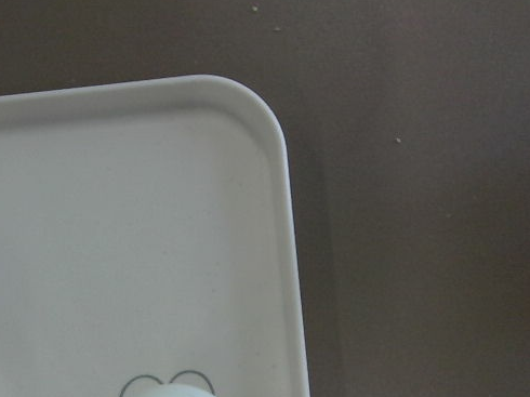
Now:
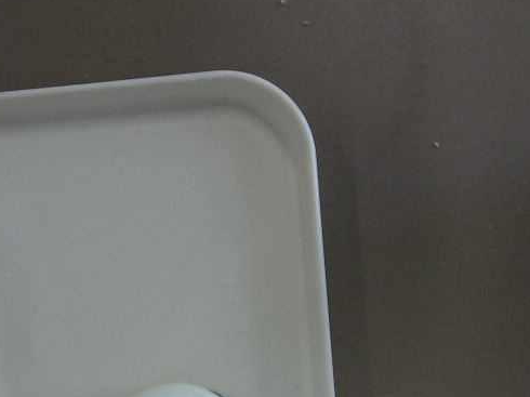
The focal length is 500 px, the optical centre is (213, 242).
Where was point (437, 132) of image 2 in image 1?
[398, 129]
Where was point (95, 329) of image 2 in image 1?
[86, 317]
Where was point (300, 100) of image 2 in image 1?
[272, 101]
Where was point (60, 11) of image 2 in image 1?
[46, 20]
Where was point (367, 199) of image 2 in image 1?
[335, 192]
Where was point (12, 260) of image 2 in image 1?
[6, 254]
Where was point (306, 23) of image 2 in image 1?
[277, 29]
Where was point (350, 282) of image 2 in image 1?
[322, 269]
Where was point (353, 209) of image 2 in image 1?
[322, 201]
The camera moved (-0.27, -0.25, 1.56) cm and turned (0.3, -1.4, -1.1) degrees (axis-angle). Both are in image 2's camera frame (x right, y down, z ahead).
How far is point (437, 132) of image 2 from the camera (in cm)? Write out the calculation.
Same point in image 1: (398, 129)
Lens distortion: small
Corrected for the turn = (398, 129) rotated by (-0.3, 1.4, 1.1) degrees = (414, 134)
Parallax in x = 414 - 437 = -23 px
Pixels from centre = 414 - 213 = 201 px
Depth = (focal length * move right - pixels from centre * move ahead) / parallax = (500 * (-0.27) - 201 * 1.56) / (-23) = (-135 - 313.56) / (-23) = -448.56 / (-23) = 19.5 cm
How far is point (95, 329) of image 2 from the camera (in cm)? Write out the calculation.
Same point in image 1: (86, 317)
Lens distortion: small
Corrected for the turn = (86, 317) rotated by (-0.3, 1.4, 1.1) degrees = (97, 317)
Parallax in y = 317 - 329 = -12 px
Pixels from centre = 317 - 242 = 75 px
Depth = (focal length * move down - pixels from centre * move ahead) / parallax = (500 * (-0.25) - 75 * 1.56) / (-12) = (-125 - 117) / (-12) = -242 / (-12) = 20.2 cm
